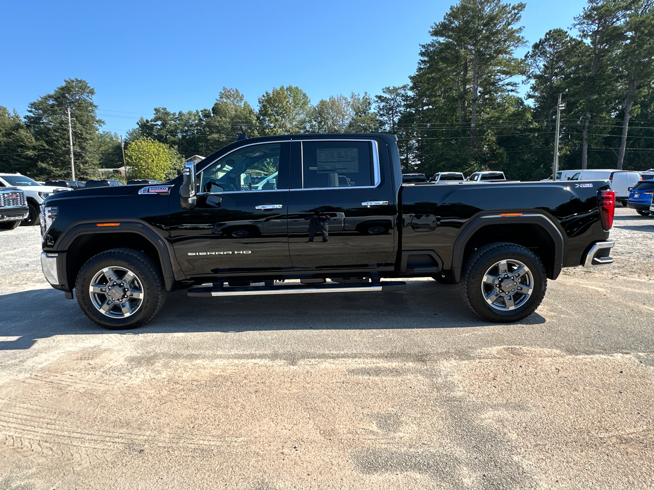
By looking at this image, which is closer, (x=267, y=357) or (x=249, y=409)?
(x=249, y=409)

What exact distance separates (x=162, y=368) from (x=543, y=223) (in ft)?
13.0

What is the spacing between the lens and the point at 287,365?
3.58 meters

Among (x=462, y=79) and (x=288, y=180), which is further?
(x=462, y=79)

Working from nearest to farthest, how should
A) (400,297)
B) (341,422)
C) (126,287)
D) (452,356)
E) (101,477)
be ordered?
(101,477) → (341,422) → (452,356) → (126,287) → (400,297)

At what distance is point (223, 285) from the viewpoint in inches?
184

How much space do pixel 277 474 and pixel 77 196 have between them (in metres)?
3.57

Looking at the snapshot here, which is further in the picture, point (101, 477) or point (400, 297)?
point (400, 297)

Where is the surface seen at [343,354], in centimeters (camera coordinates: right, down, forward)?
(16, 100, 380)

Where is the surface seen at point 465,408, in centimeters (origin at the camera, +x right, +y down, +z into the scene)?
(96, 114, 289)

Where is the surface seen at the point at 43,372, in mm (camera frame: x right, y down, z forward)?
(-2395, 1076, 3512)

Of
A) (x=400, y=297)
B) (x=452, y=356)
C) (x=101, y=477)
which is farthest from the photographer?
(x=400, y=297)

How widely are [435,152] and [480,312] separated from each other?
49040 millimetres

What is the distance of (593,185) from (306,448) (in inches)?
158

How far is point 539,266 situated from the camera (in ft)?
14.4

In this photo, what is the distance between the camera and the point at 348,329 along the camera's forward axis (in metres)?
4.41

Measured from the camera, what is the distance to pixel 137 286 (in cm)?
441

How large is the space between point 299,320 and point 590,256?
326cm

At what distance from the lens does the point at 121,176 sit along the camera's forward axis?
221ft

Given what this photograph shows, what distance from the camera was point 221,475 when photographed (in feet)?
7.44

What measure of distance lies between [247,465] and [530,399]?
2.02 metres

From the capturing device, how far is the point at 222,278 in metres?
4.48

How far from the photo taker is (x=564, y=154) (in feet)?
159
